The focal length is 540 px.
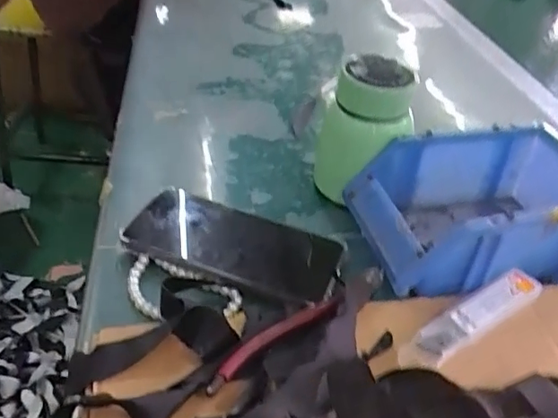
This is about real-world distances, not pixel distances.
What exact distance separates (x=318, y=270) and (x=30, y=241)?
1.360 metres

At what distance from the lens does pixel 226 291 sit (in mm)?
389

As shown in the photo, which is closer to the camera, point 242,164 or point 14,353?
point 242,164

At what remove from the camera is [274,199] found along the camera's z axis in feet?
1.623

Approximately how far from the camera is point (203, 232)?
42.8 centimetres

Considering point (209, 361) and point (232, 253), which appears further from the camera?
point (232, 253)

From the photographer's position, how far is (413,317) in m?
0.372

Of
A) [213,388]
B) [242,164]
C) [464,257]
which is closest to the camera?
[213,388]

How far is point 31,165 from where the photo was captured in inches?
70.10

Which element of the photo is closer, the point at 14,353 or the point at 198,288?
the point at 198,288

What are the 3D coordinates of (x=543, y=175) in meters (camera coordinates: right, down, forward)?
(0.244, -0.031, 0.499)

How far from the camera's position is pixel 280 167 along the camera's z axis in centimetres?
53.4

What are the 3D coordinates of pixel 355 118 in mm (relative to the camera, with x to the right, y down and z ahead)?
(66, -77, 462)

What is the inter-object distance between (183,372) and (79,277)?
1227mm

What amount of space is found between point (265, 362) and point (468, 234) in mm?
157

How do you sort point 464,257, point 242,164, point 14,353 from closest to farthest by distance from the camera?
point 464,257
point 242,164
point 14,353

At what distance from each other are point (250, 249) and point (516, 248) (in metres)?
0.192

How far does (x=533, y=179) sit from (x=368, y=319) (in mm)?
239

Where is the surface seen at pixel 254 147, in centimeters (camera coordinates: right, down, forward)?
(-2.5, -6.4, 55.9)

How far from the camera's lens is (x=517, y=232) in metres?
0.370

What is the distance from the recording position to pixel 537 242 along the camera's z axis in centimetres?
39.0

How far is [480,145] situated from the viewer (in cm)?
46.9

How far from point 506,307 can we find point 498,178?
161 mm
